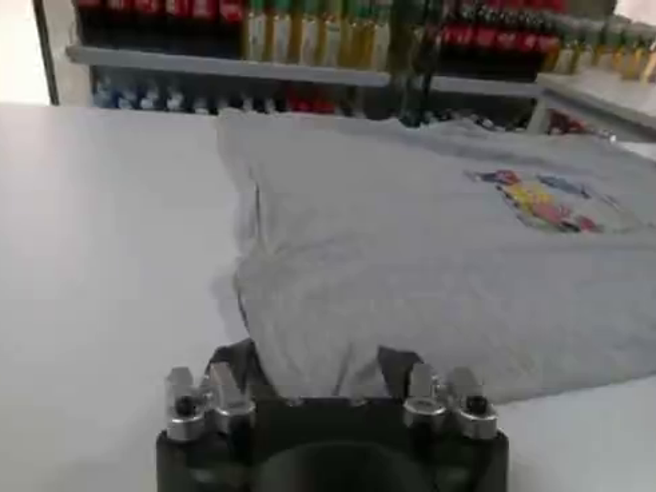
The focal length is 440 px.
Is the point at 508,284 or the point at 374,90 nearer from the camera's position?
the point at 508,284

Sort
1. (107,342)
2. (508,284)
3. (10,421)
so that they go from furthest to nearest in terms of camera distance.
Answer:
(508,284), (107,342), (10,421)

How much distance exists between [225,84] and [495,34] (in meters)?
0.797

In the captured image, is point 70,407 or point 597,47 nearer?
point 70,407

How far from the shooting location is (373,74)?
132.7cm

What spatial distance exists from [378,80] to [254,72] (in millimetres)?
377

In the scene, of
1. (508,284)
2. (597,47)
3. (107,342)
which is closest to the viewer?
(107,342)

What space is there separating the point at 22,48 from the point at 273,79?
1.091 meters

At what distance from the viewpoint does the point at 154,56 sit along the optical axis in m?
1.138

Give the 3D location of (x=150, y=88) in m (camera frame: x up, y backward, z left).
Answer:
(0.440, -1.197, 0.498)

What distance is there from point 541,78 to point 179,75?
40.41 inches

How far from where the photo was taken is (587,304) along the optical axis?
268mm

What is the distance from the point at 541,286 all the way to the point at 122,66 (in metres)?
1.208

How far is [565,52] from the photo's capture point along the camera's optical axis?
1256mm

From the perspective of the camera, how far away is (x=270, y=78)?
4.129 ft

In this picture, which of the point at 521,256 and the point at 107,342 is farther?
the point at 521,256

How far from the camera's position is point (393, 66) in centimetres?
132.5

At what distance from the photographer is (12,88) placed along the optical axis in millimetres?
1662

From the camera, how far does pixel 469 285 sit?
26.2cm

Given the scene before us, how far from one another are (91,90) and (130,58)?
141mm

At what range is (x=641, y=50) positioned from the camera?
47.06 inches

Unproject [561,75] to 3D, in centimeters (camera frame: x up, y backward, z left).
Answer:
(47.4, -128.5, -64.8)

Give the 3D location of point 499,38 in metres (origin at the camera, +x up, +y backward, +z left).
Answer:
(0.603, -1.324, -0.492)
